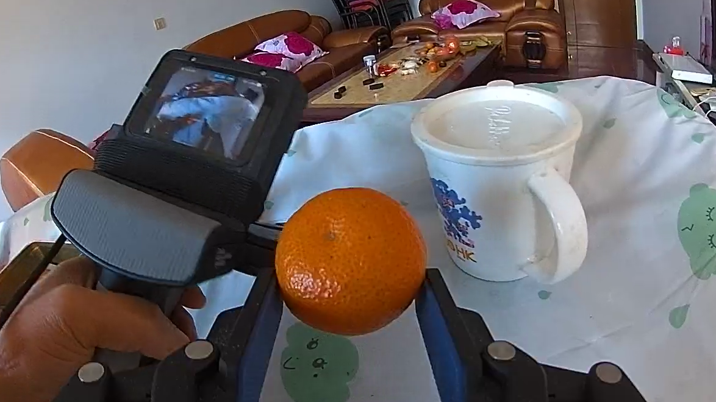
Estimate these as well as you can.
Query: If the image is covered over from the bottom upward, is the tangerine at [352, 259] hidden before the white lidded mug?
Result: yes
Query: After a 90-degree clockwise rotation of the image, is the tangerine at [352, 259] positioned above or below the white lidded mug?
Result: above
Query: Would moving the white lidded mug leftward in the camera view bring it horizontally closer to the tangerine at [352, 259]?
Result: yes
